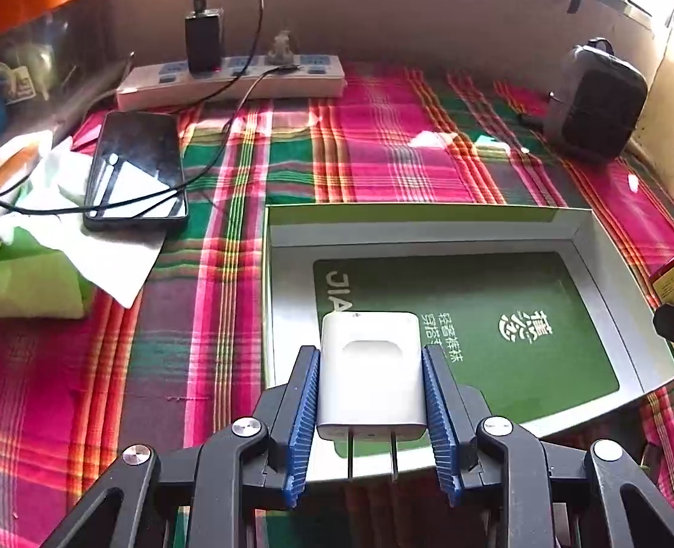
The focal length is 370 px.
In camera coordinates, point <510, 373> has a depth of 19.0 centimetres.
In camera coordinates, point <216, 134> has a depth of 31.1 centimetres.
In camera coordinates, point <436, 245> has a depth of 24.2 centimetres.
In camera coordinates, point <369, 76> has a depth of 41.9 centimetres.
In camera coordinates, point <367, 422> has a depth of 10.0 centimetres.
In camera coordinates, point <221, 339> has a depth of 19.3 centimetres.
